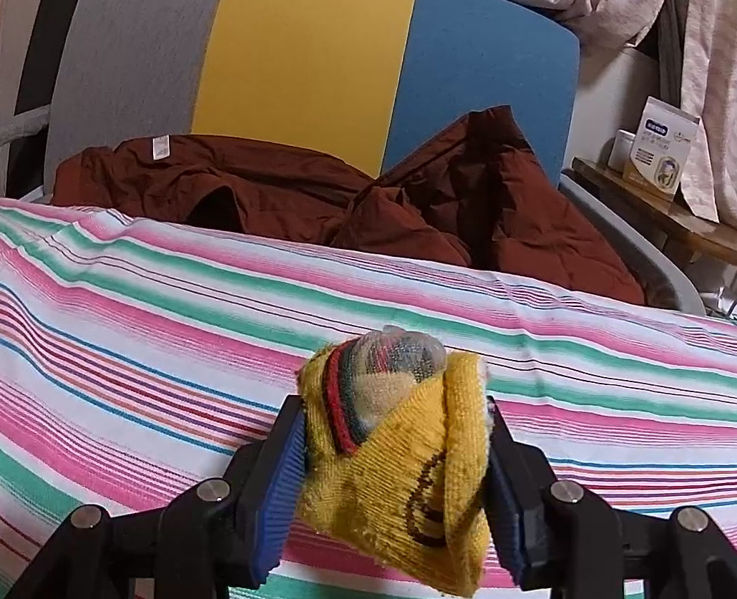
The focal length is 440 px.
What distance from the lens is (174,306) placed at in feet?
0.763

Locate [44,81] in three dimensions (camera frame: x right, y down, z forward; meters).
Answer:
(-0.792, -0.516, 0.750)

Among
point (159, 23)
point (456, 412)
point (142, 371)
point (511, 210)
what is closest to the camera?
point (456, 412)

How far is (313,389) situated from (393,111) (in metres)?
0.753

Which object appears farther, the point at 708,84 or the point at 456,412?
the point at 708,84

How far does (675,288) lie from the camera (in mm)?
494

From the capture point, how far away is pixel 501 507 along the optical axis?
0.261 feet

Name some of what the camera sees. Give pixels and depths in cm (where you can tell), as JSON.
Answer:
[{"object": "cluttered side table", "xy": [714, 232]}, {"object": "dark red garment", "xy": [340, 205]}, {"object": "striped cloth", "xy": [111, 333], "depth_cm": 20.0}]

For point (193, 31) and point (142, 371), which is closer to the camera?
point (142, 371)

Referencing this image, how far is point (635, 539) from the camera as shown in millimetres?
63

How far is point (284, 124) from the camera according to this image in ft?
2.494

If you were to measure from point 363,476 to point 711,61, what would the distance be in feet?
4.302

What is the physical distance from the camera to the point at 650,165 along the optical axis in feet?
2.933

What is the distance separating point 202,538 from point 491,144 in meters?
0.663

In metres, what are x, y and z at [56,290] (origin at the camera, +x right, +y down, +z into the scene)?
(-0.190, -0.005, 0.218)

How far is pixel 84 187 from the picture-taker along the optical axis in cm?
63.3

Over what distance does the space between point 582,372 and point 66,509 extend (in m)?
0.286

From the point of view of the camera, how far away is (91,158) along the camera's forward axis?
66.2 cm
